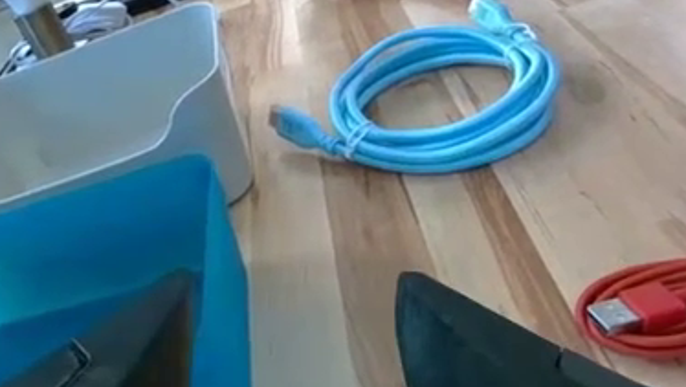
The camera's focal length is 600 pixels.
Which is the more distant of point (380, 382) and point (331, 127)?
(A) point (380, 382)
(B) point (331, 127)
(B) point (331, 127)
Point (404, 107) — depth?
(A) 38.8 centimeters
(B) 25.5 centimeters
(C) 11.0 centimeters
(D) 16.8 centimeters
(A) 38.8 centimeters
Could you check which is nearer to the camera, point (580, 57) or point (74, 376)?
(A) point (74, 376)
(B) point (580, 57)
(A) point (74, 376)
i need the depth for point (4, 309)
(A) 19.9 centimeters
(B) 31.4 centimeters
(B) 31.4 centimeters
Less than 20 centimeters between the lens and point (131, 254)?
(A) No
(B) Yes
(A) No
